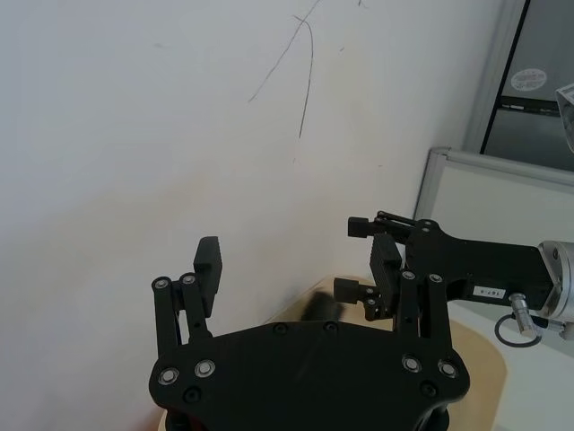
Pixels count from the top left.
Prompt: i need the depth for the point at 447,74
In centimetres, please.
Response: 67

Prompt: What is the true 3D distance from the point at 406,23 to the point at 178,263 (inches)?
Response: 16

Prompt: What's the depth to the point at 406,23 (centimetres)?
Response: 46

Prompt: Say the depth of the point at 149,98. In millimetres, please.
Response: 228

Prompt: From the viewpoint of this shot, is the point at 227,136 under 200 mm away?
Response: no

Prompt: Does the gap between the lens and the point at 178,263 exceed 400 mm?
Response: no

